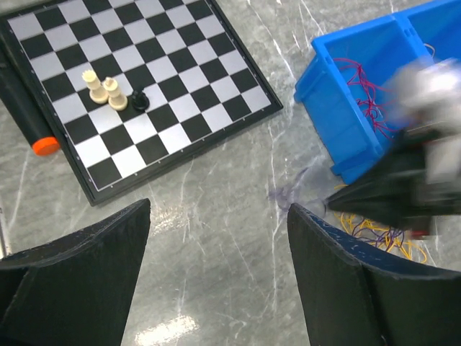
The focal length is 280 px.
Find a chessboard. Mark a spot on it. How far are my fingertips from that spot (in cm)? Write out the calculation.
Where the fingertips would meet: at (218, 208), depth: about 14.9 cm
Chessboard: at (176, 50), depth: about 43.8 cm
Ahead = object depth - fingertip depth = 43.8 - 14.9 = 28.9 cm
Right of the fingertips: about -7.6 cm
Down from the fingertips: about -21.2 cm
Straight-line distance = sqrt(ahead^2 + right^2 + down^2) = sqrt(28.9^2 + (-7.6)^2 + (-21.2)^2) = 36.6 cm
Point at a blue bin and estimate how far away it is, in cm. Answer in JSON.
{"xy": [382, 43], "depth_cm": 43.9}
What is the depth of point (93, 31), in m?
0.42
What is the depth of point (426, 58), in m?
0.40
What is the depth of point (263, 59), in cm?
48.6
